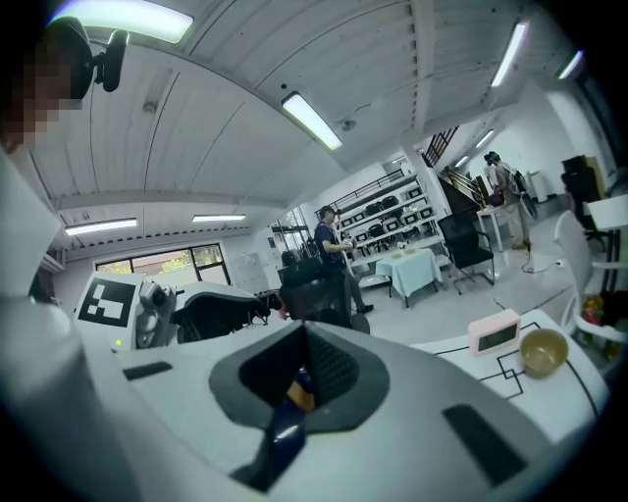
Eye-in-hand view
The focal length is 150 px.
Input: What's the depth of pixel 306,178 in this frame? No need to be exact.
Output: 3.23 metres.
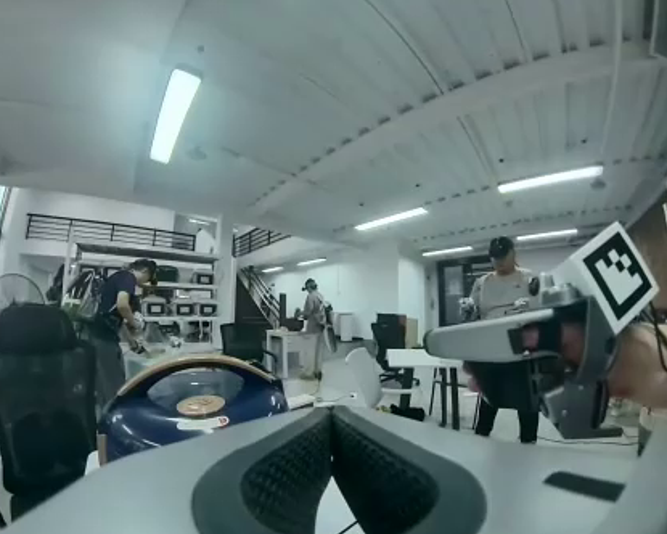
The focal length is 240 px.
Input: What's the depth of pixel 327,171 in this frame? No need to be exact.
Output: 2.81 metres.
